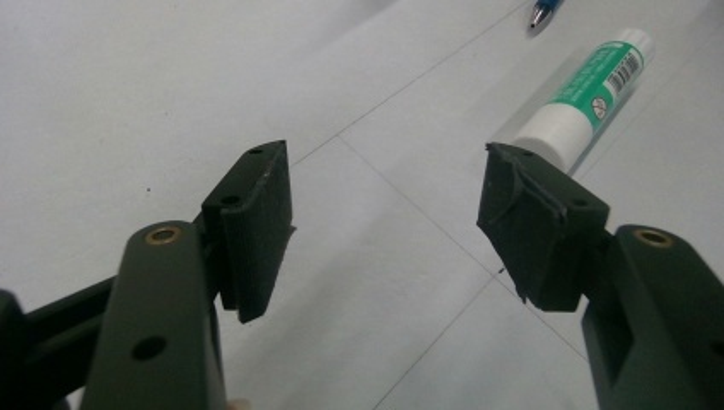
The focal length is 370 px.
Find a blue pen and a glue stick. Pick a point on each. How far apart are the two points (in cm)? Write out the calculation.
Blue pen: at (537, 19), depth ≈ 21.1 cm
Glue stick: at (557, 134), depth ≈ 14.7 cm
Offset in the image plane ≈ 8.1 cm
Depth offset = 21.1 − 14.7 = 6.4 cm
Straight-line distance = √(offset in the image plane² + depth offset²) = √(8.1² + 6.4²) = 10.3 cm
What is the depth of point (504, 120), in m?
0.181
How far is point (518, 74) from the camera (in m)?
0.197
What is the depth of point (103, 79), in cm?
18.1
